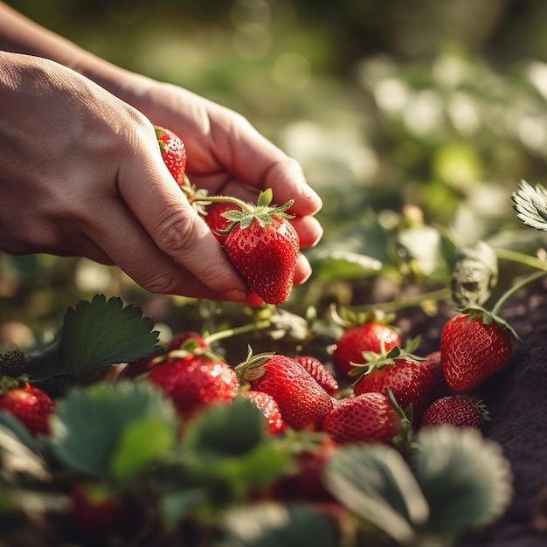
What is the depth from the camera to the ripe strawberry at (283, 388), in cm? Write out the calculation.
Edges: (247, 351), (324, 418)
Real size parallel to the image plane ≈ 4.1 cm
Size in the image = √((324 − 247)² + (418 − 351)²) = 102 px
Focal length ≈ 1250 px
Depth = focal length × real size / size in the image = 1250 × 4.1 / 102 = 50.2 cm
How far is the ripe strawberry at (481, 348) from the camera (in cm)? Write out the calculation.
Edges: (463, 313), (463, 393)
Real size parallel to the image plane ≈ 3.3 cm
Size in the image = 393 − 313 = 80 px
Depth = focal length × real size / size in the image = 1250 × 3.3 / 80 = 51.6 cm
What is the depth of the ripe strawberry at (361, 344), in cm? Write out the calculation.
Edges: (335, 369), (394, 330)
Real size parallel to the image plane ≈ 3.1 cm
Size in the image = √((394 − 335)² + (369 − 330)²) = 71 px
Depth = focal length × real size / size in the image = 1250 × 3.1 / 71 = 54.6 cm
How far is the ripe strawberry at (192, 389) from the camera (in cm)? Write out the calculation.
Edges: (174, 351), (222, 403)
Real size parallel to the image plane ≈ 2.7 cm
Size in the image = √((222 − 174)² + (403 − 351)²) = 71 px
Depth = focal length × real size / size in the image = 1250 × 2.7 / 71 = 47.5 cm
